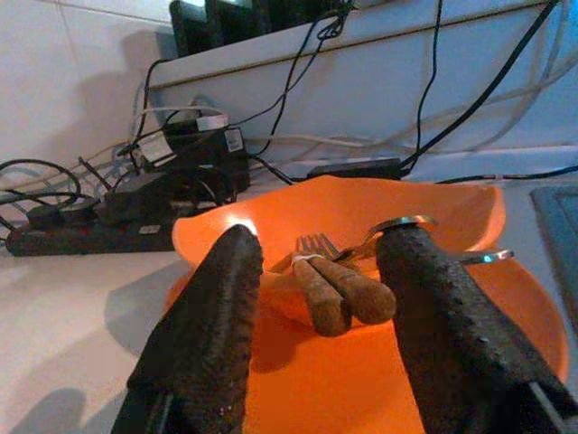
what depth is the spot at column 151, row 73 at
0.686 m
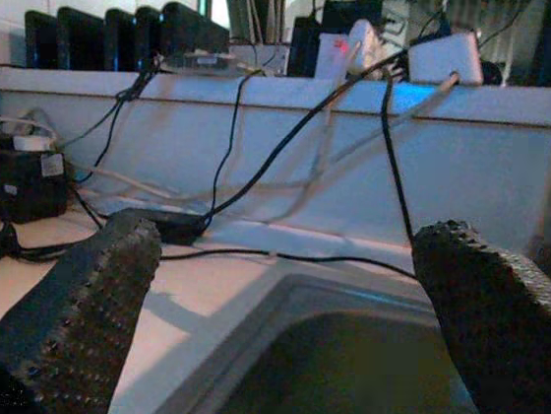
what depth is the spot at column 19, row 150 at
0.590 m
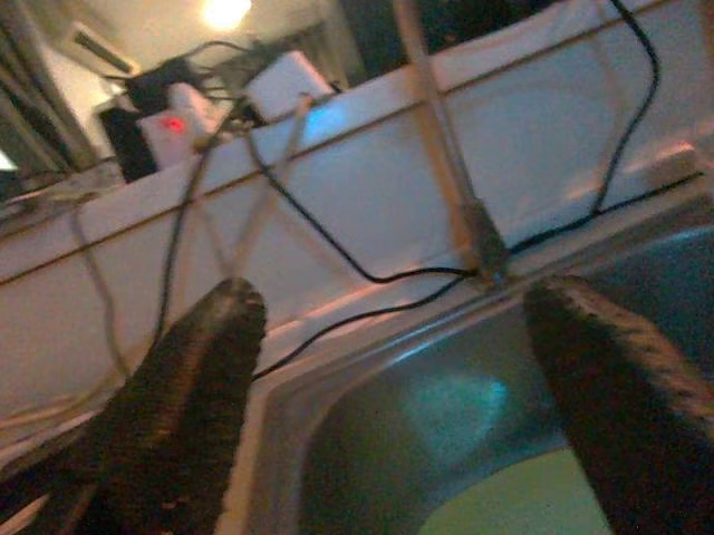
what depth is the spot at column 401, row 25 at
0.391 m
